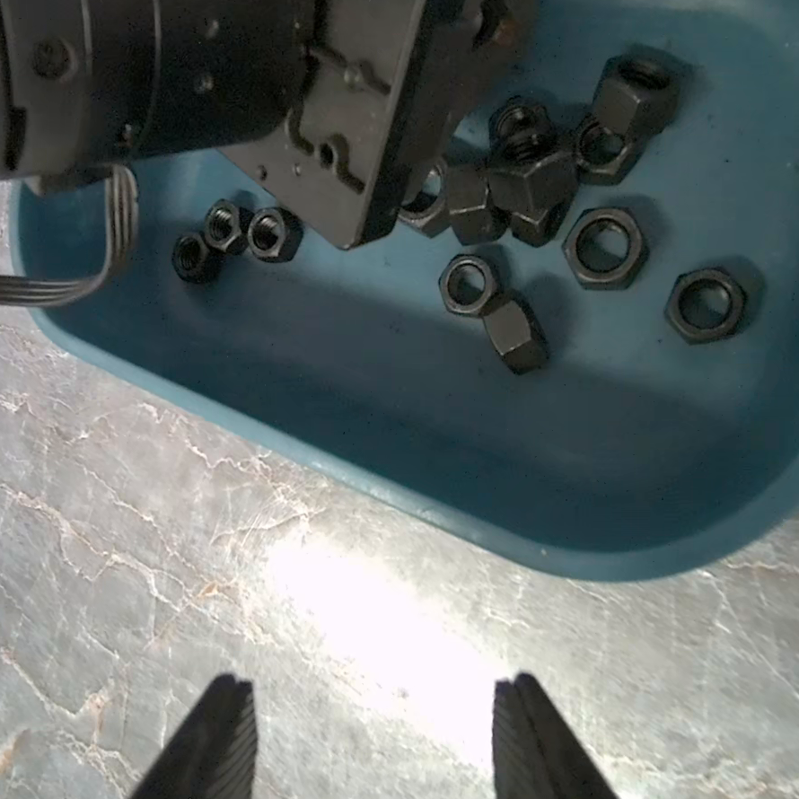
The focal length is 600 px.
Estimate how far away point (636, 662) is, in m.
0.171
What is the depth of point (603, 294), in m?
0.180
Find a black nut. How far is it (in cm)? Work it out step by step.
Pixel: (605, 275)
Opposite edges: (587, 210), (626, 288)
Apparent size = sqrt((626 - 587)**2 + (288 - 210)**2) = 87 px
Physical size ~ 2.3 cm
Distance = focal length * physical size / apparent size = 600 * 2.3 / 87 = 15.9 cm
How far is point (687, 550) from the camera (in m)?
0.112
